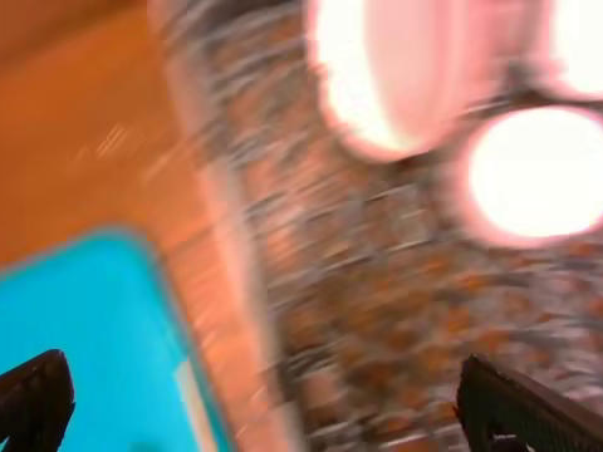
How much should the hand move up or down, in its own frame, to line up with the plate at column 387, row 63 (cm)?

up: 5.4

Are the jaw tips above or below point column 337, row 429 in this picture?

above

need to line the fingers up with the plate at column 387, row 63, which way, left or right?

right

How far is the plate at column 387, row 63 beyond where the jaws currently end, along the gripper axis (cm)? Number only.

27.4

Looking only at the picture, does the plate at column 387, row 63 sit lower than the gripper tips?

nope

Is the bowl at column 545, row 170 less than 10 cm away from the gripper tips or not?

nope

